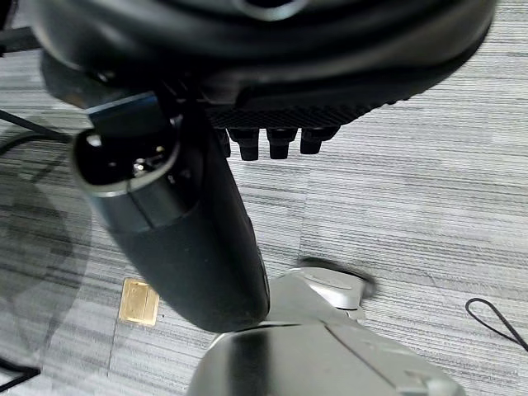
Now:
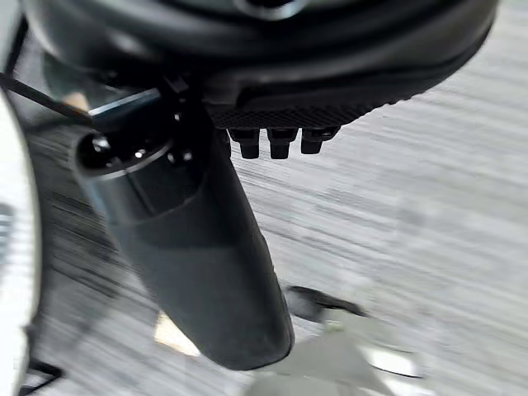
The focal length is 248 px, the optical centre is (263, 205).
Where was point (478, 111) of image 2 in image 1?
hidden
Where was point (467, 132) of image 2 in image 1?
hidden
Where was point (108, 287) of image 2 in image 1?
[72, 279]
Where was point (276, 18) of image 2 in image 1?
on the gripper
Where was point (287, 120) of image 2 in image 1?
on the gripper
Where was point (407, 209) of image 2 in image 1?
hidden
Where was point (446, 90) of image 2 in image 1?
hidden
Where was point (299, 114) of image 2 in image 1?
on the gripper
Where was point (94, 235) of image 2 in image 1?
[54, 234]
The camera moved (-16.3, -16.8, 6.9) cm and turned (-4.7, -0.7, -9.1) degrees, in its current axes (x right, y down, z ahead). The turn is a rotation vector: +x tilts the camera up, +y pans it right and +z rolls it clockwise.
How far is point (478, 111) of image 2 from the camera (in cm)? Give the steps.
Same point in image 1: hidden, so can't triangulate
Depth ≈ 57.4 cm
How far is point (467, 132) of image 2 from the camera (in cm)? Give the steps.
Same point in image 1: hidden, so can't triangulate
Depth ≈ 57.5 cm
